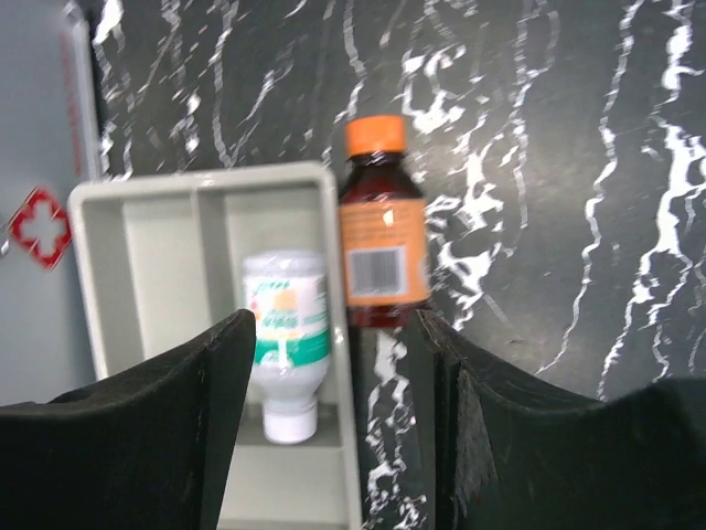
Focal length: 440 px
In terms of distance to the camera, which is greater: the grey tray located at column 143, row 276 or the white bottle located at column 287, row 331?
the grey tray
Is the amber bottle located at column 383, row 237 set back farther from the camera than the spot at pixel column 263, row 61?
no
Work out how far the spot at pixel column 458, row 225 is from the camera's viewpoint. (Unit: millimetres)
234 mm
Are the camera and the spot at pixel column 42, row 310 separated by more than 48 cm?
no
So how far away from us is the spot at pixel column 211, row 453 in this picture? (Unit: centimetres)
10.1 cm
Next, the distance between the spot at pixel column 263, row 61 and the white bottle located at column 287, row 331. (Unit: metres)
0.147 m
